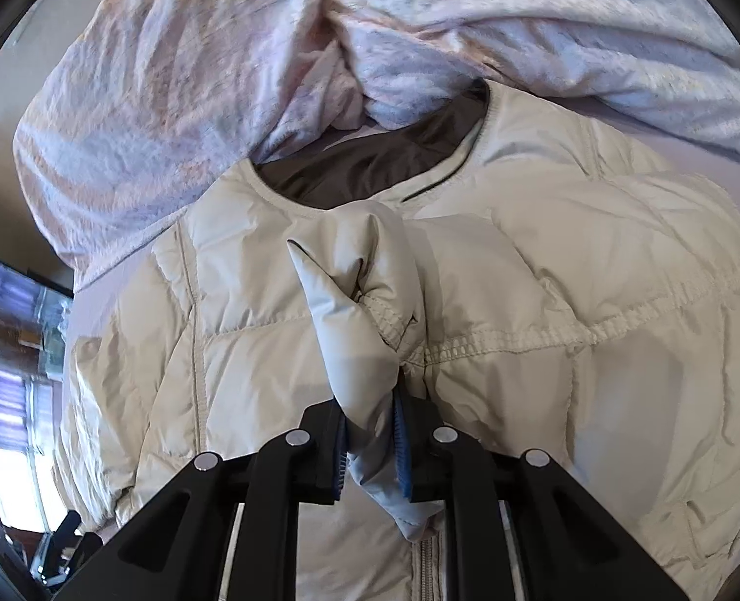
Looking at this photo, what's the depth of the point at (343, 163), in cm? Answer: 22 centimeters.
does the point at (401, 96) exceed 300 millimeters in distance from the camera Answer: No.
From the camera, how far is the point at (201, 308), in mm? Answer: 218 millimeters.
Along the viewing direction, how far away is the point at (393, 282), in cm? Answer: 10 centimeters.
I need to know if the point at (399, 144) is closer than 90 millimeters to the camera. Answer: No.
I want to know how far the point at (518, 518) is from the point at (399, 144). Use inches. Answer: 9 inches.
